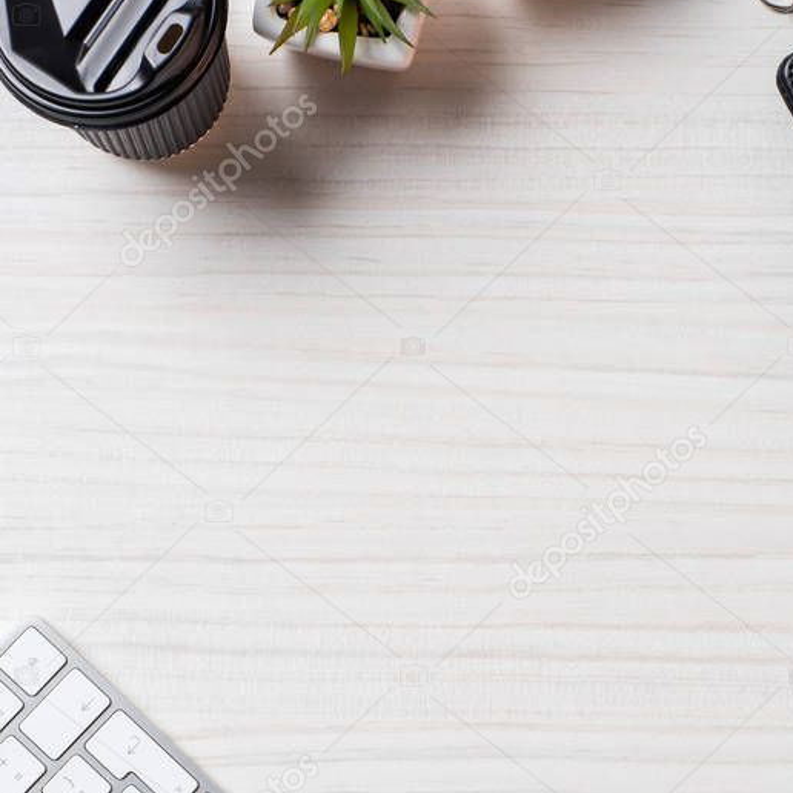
What's the depth to the white square planter at [364, 42]?
(A) 0.163 m
(B) 0.316 m
(C) 0.613 m
(D) 0.084 m

C

